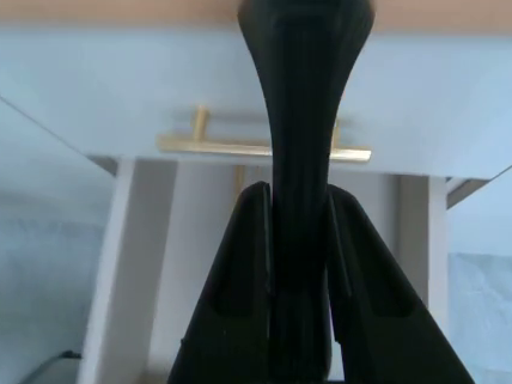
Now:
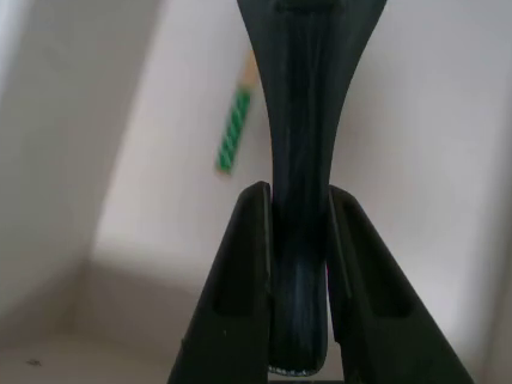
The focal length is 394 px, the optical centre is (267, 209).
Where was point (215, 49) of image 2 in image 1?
[209, 237]
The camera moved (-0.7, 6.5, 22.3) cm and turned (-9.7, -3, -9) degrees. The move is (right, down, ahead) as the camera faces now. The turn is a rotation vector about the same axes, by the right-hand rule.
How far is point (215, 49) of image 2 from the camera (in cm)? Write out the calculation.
Match in image 1: (209, 237)
Lens distortion: small
With the camera's turn undone = (209, 237) rotated by (9.7, 3, 9) degrees = (231, 163)
Shift in y = 163 − 49 = 114 px
Pixels from centre = 163 − 209 = -46 px
Depth = (focal length × move down − pixels from centre × move ahead) / shift = (394 × 6.5 − (-46) × 22.3) / 114 = (2561 − (-1025.8)) / 114 = 3586.8 / 114 = 31.5 cm
